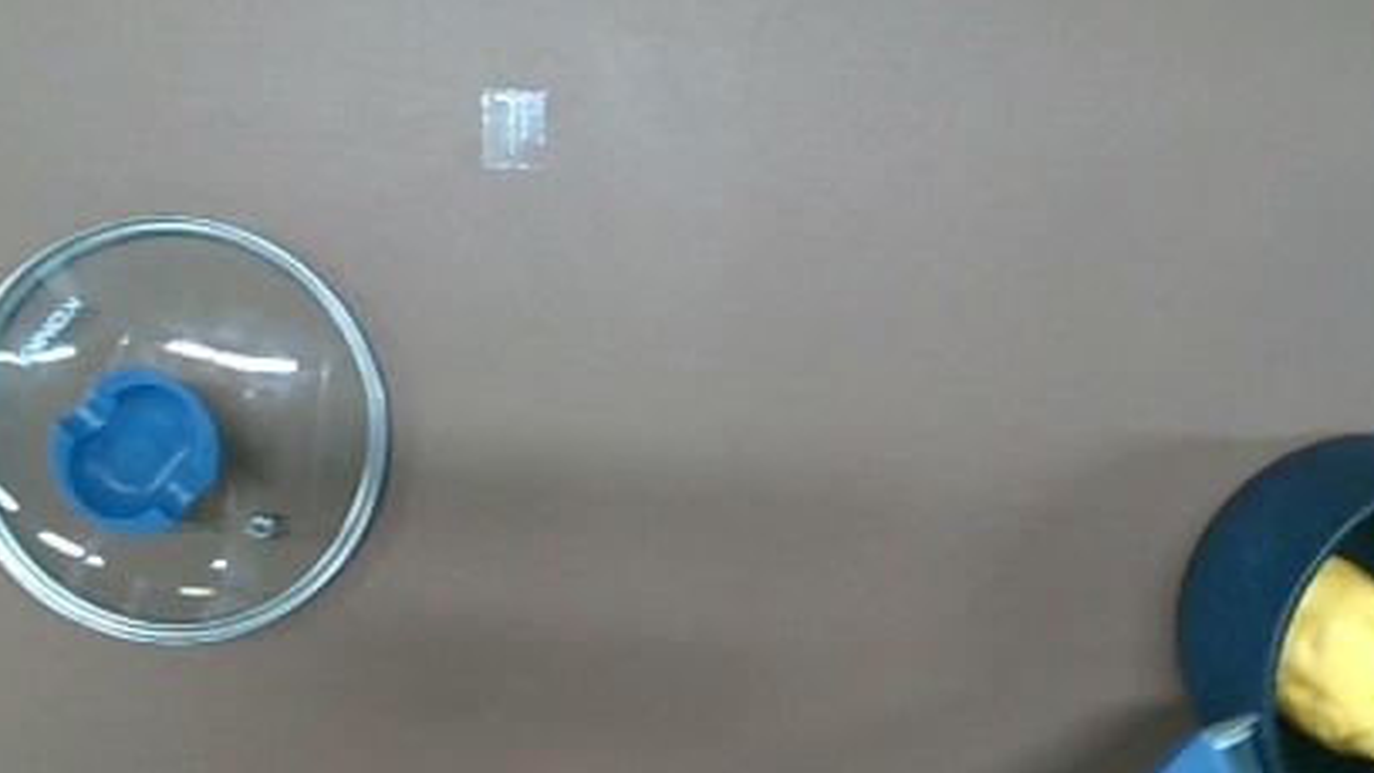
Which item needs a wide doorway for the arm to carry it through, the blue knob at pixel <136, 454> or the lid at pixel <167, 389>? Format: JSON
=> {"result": "the lid"}
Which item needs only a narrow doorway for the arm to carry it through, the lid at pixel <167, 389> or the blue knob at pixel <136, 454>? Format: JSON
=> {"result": "the blue knob"}
